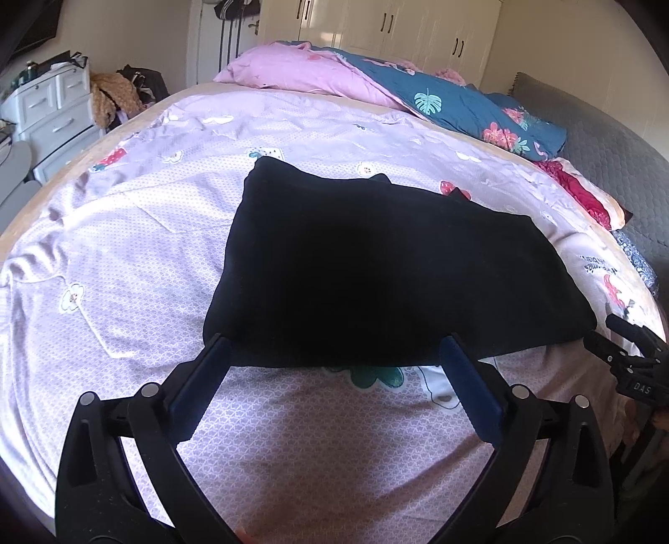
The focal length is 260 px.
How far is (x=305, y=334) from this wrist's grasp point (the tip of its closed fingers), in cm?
3.0

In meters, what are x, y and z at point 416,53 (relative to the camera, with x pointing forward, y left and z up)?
(1.834, -0.827, 2.149)

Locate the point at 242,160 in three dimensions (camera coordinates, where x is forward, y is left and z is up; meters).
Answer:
(0.301, 0.119, 0.138)

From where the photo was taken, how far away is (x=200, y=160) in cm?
28.3

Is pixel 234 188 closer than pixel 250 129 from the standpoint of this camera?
Yes

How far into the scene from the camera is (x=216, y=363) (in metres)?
0.093

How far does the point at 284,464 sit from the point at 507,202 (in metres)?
0.545

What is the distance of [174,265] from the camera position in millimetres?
185

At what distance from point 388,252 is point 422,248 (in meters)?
0.040

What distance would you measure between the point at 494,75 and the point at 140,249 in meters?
3.205

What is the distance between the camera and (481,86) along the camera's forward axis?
79.73 inches

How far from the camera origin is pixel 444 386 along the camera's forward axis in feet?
0.505

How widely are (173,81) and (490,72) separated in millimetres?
3523

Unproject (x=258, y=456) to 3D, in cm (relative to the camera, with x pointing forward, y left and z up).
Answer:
(10.7, 4.1, -10.2)

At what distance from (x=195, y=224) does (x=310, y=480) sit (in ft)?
0.768

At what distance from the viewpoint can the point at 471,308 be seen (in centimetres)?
19.6

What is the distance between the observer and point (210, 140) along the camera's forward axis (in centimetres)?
35.4

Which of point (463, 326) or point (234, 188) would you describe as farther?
point (234, 188)

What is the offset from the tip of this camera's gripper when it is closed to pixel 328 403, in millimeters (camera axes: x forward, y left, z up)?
(7, 3, -46)

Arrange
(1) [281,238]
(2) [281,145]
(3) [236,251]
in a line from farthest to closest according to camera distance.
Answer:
(2) [281,145] → (1) [281,238] → (3) [236,251]

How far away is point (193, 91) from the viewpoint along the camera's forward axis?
779 millimetres

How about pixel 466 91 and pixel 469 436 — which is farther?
pixel 466 91

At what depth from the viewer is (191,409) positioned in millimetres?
67

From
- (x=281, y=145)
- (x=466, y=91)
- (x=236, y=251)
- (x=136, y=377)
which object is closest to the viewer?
(x=136, y=377)

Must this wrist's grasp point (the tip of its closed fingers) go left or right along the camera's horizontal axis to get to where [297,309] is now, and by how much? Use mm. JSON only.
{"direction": "left", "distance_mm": 23}

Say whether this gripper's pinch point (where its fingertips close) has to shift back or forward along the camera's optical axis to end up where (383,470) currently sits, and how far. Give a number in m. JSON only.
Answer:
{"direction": "back", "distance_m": 0.022}

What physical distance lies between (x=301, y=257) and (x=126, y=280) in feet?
0.505
